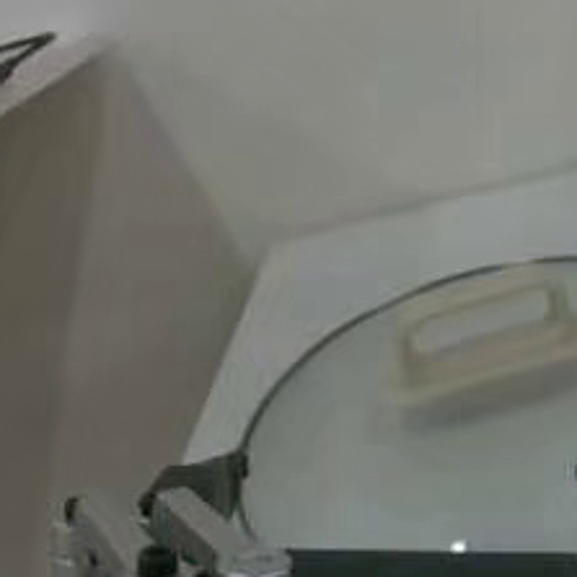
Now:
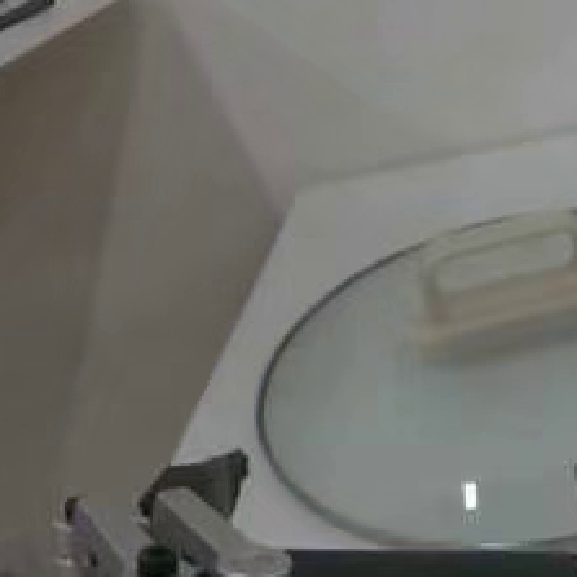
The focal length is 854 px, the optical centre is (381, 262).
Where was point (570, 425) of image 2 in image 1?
[553, 478]
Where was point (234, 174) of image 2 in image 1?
[203, 234]
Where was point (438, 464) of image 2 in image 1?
[424, 525]
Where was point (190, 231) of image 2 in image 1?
[160, 293]
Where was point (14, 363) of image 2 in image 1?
out of view
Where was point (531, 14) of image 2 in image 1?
[494, 63]
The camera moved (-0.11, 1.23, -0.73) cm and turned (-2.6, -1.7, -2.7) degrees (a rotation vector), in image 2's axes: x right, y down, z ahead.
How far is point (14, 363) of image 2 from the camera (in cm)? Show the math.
Same point in image 1: out of view, so can't triangulate
Depth ≈ 86.6 cm
